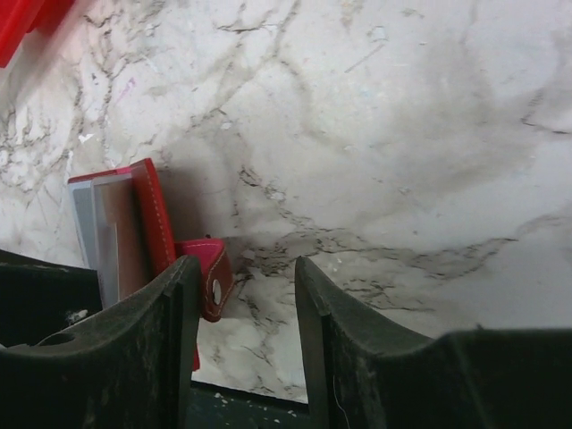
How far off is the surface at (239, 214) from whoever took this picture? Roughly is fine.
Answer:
around 20 cm
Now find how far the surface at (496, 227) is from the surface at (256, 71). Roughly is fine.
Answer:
around 12 cm
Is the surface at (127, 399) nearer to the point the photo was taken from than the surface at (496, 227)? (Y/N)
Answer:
Y
